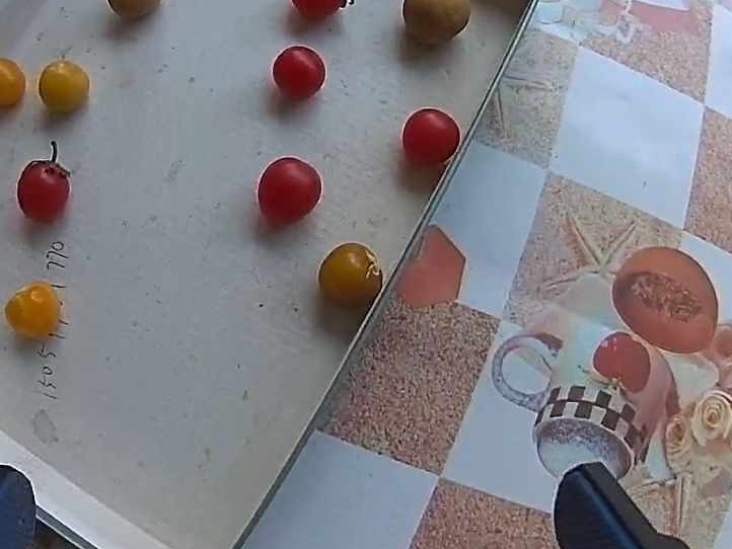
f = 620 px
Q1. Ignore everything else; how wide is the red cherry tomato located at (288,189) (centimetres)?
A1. about 2.3cm

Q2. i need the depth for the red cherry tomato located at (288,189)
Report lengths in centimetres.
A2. about 21.9cm

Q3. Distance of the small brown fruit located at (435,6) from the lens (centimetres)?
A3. about 21.8cm

